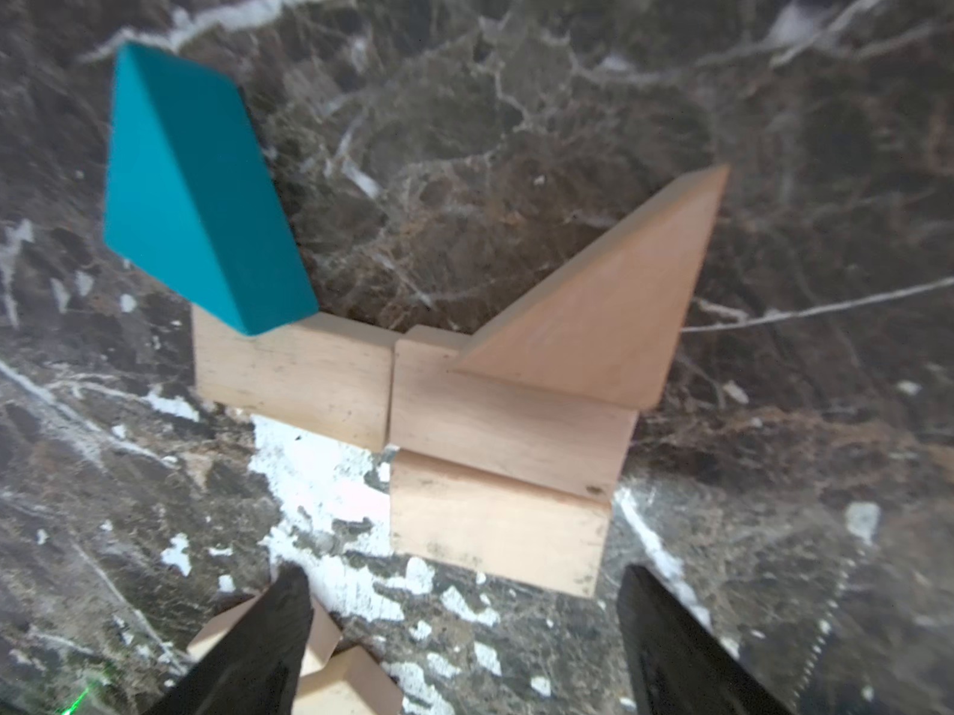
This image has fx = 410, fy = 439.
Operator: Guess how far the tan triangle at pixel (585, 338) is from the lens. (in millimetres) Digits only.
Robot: 75
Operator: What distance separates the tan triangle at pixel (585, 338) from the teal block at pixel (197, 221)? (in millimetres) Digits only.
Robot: 83
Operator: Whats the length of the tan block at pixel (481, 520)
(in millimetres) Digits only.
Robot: 59
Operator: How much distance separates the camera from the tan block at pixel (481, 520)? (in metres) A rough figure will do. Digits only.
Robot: 0.11
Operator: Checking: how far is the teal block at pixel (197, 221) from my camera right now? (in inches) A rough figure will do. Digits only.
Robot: 3
